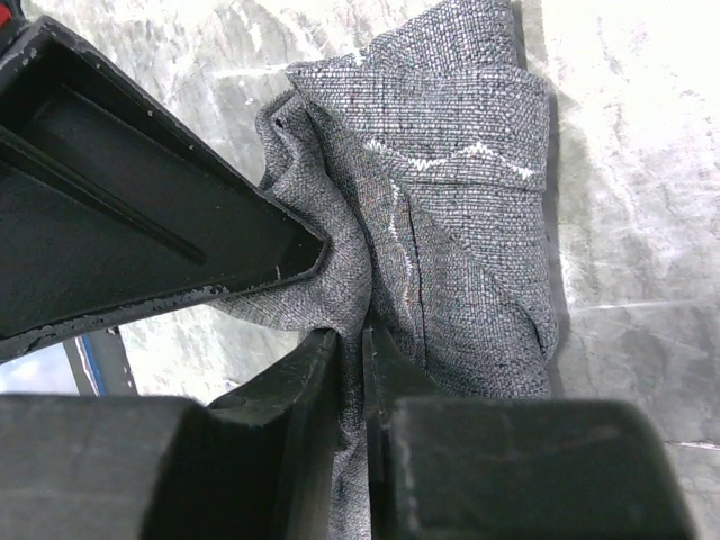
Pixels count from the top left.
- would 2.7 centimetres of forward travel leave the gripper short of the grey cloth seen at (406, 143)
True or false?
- False
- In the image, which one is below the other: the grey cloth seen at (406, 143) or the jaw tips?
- The jaw tips
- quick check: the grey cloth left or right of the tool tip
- Right
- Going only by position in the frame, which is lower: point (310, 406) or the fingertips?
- Point (310, 406)
